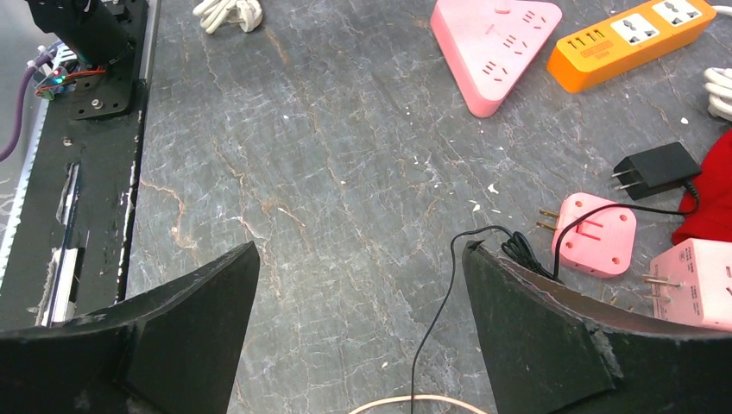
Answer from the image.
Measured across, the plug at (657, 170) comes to 1.5 inches.
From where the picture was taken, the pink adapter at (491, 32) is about 14.9 inches away.
